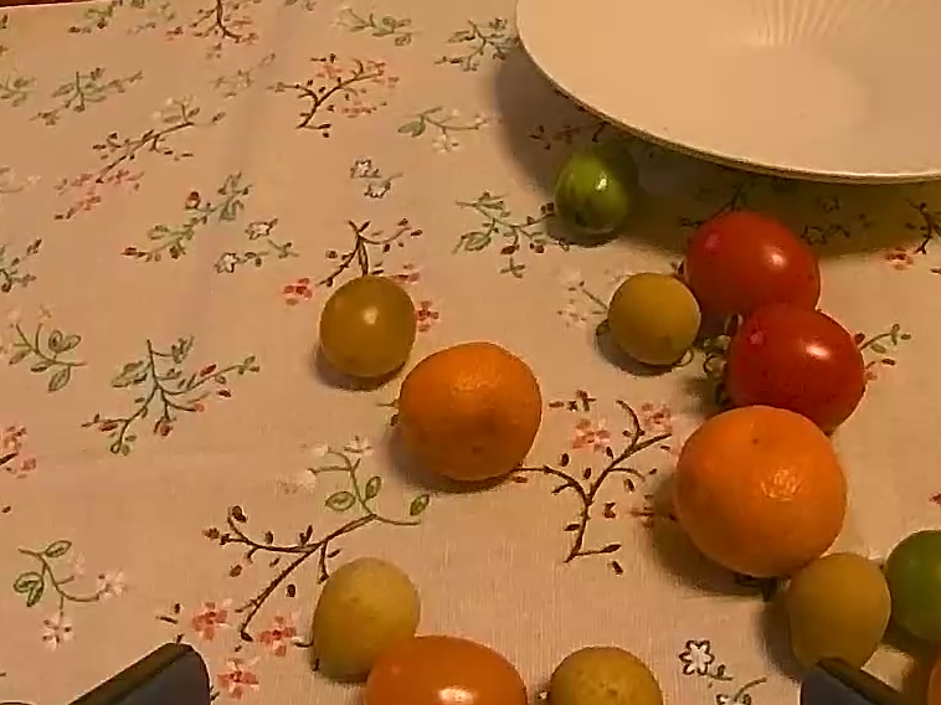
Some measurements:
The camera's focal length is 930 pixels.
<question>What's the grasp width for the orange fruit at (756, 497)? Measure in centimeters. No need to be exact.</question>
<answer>4 centimeters</answer>
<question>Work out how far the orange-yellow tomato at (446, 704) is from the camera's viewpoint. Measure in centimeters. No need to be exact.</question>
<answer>19 centimeters</answer>
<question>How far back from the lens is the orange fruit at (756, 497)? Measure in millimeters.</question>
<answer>207 millimeters</answer>
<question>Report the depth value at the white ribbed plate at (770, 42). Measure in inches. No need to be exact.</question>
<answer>14 inches</answer>
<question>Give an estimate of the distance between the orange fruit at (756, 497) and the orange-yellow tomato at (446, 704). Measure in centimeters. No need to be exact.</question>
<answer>8 centimeters</answer>
